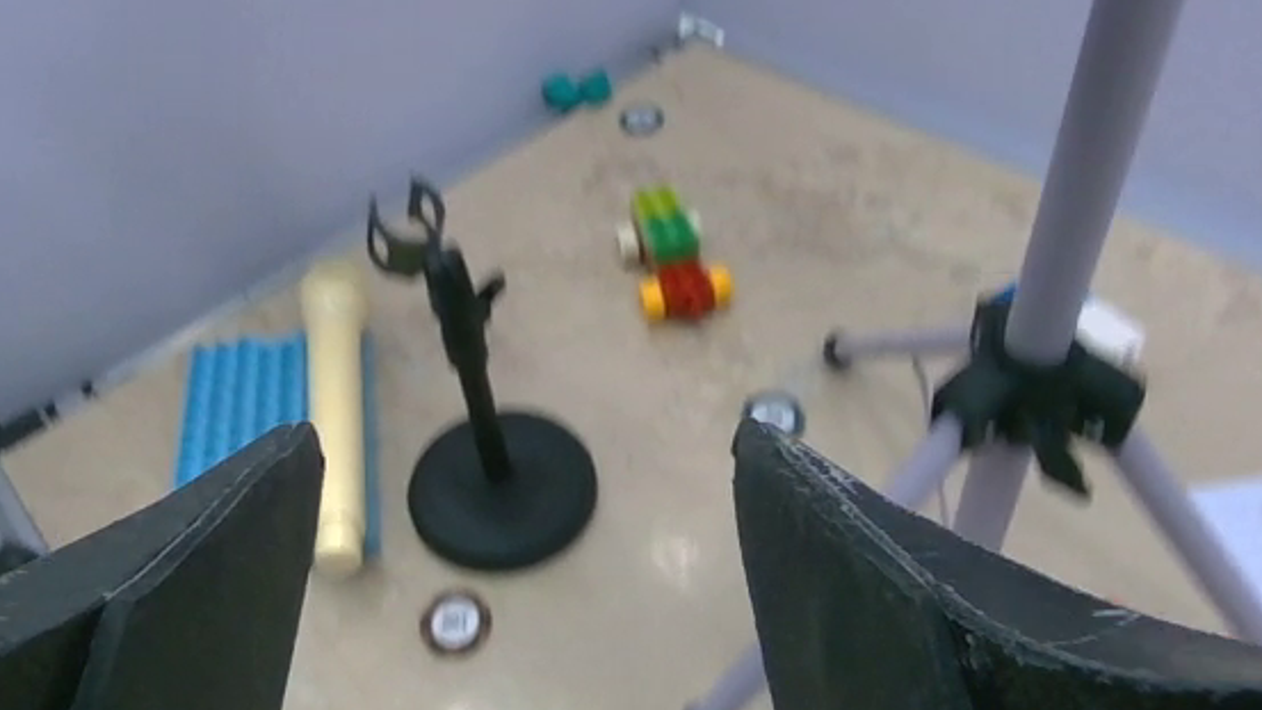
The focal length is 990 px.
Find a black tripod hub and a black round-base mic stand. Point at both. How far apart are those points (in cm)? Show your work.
Black tripod hub: at (1032, 402), depth ≈ 30.7 cm
Black round-base mic stand: at (507, 475), depth ≈ 58.8 cm
Difference in the image plane ≈ 18.2 cm
Depth difference = 58.8 - 30.7 = 28.1 cm
Total distance = sqrt(difference in the image plane^2 + depth difference^2) = sqrt(18.2^2 + 28.1^2) = 33.5 cm
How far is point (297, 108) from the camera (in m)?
0.778
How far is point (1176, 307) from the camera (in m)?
0.639
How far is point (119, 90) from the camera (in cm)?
68.0
